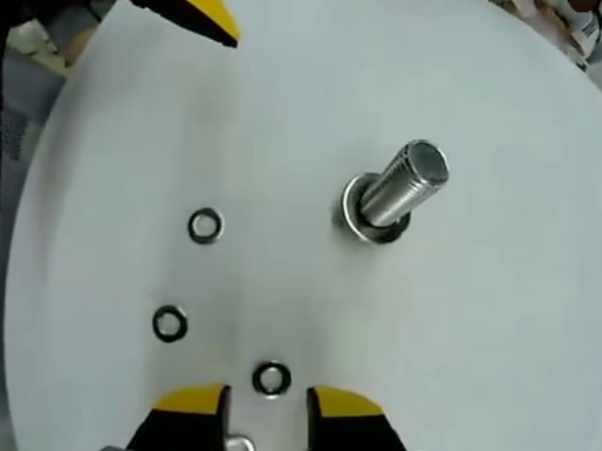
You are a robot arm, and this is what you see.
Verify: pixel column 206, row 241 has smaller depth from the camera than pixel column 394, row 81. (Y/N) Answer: Y
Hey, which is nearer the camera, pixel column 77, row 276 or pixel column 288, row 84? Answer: pixel column 77, row 276
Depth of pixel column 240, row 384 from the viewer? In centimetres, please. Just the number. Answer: 12.4
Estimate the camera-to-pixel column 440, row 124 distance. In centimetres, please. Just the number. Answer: 18.0
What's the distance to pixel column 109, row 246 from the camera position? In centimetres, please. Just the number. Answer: 13.5
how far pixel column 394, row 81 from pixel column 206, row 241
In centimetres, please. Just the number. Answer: 16.9
